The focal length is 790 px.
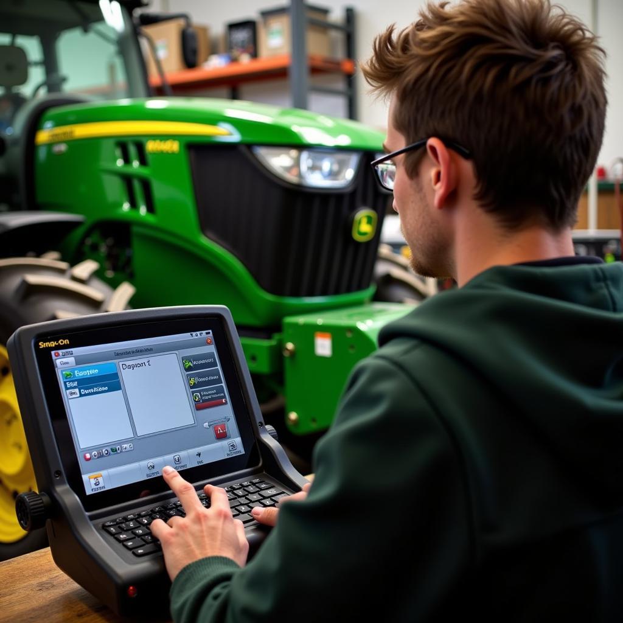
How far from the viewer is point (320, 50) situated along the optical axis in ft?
20.3

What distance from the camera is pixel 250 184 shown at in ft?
7.85

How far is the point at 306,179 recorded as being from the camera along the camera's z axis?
93.8 inches

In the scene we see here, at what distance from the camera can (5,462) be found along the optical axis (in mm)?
2020

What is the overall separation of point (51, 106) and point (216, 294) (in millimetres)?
1004

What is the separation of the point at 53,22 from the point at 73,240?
0.84 meters

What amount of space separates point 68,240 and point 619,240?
95.5 inches

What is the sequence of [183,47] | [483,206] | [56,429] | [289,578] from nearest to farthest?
[289,578], [483,206], [56,429], [183,47]

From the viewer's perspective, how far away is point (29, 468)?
6.42 feet

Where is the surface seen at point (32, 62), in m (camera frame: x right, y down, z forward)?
(-1.00, -0.90, 2.85)

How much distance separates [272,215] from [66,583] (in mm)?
1598

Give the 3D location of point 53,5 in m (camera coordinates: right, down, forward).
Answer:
(-0.95, -1.13, 2.92)

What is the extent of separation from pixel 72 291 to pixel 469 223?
1671 mm

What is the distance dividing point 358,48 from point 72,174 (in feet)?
13.9

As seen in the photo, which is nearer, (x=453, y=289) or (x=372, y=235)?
(x=453, y=289)

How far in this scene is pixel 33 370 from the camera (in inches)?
35.6

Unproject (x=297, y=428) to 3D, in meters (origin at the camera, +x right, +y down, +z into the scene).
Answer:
(-0.04, 0.36, 2.42)

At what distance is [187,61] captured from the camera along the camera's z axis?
9.84 ft

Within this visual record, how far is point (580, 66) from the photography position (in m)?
0.76

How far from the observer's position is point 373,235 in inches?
107

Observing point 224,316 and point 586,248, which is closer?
point 224,316

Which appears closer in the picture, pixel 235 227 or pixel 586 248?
pixel 235 227

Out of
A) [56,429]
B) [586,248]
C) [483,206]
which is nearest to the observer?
[483,206]
